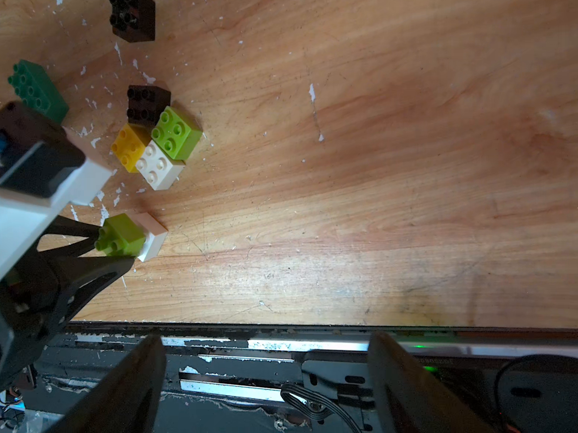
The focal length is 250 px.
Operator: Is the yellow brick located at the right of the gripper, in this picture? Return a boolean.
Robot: false
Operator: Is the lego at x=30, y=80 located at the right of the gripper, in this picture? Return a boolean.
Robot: false
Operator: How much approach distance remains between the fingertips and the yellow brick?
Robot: The forward distance from the fingertips along the tool axis to the yellow brick is 17.0 cm.
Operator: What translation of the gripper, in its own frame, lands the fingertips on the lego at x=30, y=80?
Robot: In the tool frame, the offset from the fingertips to the lego at x=30, y=80 is 25.3 cm to the left, 8.1 cm up and 22.7 cm forward.
